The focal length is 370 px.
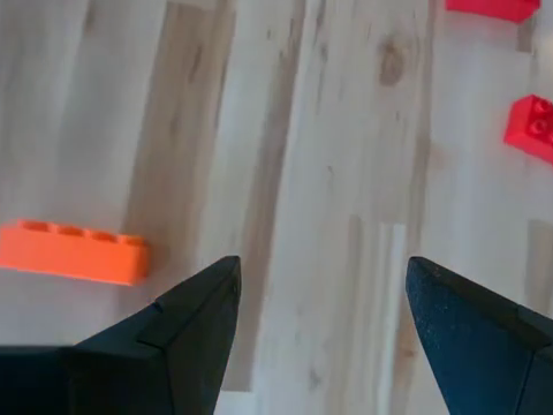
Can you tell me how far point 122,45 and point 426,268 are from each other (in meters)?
0.220

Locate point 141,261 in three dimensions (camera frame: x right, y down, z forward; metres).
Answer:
(-0.071, 0.028, 0.199)

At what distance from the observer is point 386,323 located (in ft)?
0.779

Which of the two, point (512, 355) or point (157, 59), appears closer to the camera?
point (512, 355)

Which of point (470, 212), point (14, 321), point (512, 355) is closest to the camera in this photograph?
point (512, 355)

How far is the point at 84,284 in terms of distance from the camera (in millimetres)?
213

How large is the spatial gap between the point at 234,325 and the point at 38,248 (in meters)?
0.134

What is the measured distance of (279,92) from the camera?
0.241m

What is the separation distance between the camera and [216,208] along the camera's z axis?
22.8 centimetres

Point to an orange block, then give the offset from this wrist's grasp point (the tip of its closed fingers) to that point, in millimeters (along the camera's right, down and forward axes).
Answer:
(70, 250), offset (-116, 1, 77)

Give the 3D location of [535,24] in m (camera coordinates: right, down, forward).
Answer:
(0.200, -0.142, 0.277)

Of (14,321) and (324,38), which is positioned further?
(324,38)

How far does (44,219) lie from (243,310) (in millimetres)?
123

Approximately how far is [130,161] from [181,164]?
0.094ft

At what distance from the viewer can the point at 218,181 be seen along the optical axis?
9.05 inches

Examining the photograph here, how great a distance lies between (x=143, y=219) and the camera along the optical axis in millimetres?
221

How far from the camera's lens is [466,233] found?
251 millimetres

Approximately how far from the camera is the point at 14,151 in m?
0.216
